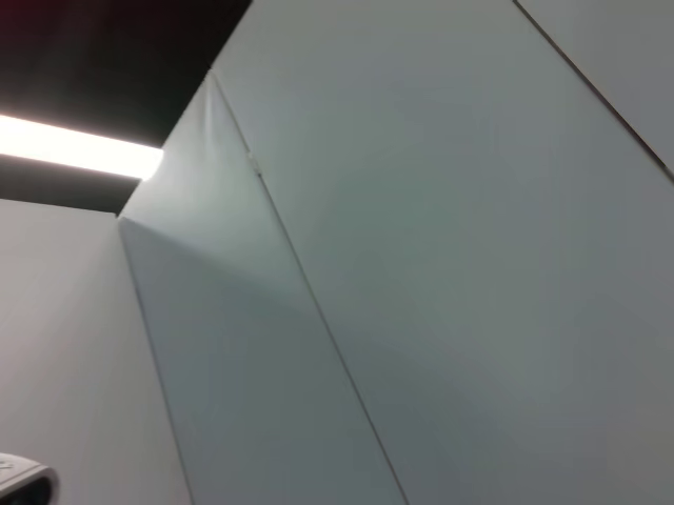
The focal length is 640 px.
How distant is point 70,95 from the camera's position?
298.9 cm

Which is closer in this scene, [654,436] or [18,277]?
[654,436]

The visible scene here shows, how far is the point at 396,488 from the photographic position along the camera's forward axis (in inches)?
27.42

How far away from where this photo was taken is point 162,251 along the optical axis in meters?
1.15

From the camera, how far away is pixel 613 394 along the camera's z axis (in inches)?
21.16

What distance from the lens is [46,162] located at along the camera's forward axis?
3092 millimetres

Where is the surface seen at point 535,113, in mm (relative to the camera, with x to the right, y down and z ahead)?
(185, -136, 620)

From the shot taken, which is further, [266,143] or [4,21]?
[4,21]

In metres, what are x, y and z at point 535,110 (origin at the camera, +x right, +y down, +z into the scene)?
(0.185, -0.138, 0.620)

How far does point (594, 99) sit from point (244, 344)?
583 millimetres

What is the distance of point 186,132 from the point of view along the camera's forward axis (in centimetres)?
113.5

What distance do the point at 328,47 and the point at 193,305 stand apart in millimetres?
470

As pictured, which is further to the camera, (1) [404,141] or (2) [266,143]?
(2) [266,143]

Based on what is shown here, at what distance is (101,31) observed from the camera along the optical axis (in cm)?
276.1

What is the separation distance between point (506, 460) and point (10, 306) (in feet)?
2.63

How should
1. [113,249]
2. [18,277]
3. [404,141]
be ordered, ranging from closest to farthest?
[404,141] → [18,277] → [113,249]

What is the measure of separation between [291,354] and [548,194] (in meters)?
0.41

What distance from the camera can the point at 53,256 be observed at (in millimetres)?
1135

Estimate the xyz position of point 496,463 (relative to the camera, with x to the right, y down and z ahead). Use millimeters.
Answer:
(144, 199, 609)

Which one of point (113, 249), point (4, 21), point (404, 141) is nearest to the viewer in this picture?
point (404, 141)

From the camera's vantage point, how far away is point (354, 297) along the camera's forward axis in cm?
77.5

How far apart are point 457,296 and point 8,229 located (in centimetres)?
83.4

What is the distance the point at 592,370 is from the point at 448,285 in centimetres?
17.3
